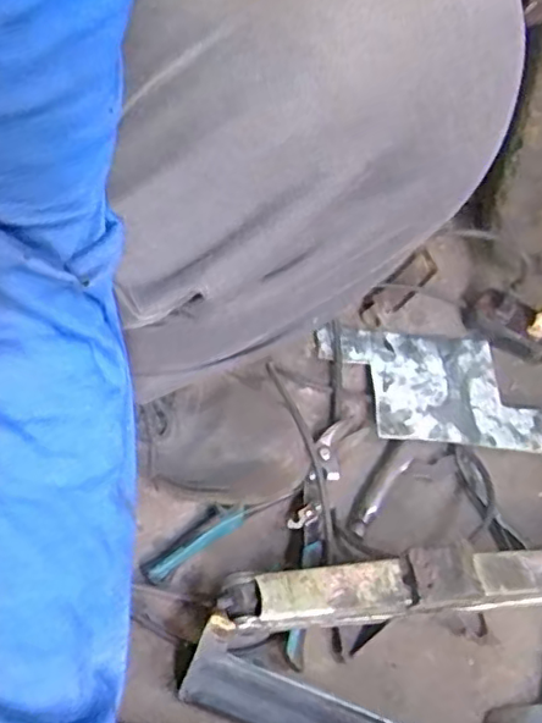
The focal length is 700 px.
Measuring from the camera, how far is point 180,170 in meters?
0.25

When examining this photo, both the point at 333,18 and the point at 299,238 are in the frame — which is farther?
the point at 299,238

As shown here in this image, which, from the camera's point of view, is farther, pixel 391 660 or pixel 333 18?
pixel 391 660

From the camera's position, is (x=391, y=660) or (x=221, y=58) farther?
(x=391, y=660)

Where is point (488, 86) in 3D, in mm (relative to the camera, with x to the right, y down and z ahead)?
(71, -89, 241)

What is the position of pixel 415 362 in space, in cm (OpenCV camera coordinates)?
(14.6, 0.2, 71.7)

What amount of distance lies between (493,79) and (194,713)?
47.9 cm

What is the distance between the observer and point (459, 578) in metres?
0.52

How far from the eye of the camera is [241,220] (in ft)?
0.82

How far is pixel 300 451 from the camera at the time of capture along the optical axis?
23.53 inches

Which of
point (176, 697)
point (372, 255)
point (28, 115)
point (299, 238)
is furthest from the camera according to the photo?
point (176, 697)

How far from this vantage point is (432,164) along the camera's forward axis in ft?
0.79

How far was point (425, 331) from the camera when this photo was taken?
0.76 metres

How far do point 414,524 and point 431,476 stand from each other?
0.06 m

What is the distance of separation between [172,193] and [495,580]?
42.6 centimetres

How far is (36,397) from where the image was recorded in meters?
0.24

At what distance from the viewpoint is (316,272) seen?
0.908 ft

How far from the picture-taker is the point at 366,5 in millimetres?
212

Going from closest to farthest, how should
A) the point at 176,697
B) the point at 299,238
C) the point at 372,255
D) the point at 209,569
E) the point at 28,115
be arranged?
1. the point at 28,115
2. the point at 299,238
3. the point at 372,255
4. the point at 176,697
5. the point at 209,569

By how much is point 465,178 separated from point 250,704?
43.3 centimetres

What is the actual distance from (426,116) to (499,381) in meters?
0.55

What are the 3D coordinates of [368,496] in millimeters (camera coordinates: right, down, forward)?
(87, 122, 627)

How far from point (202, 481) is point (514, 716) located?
0.32 meters
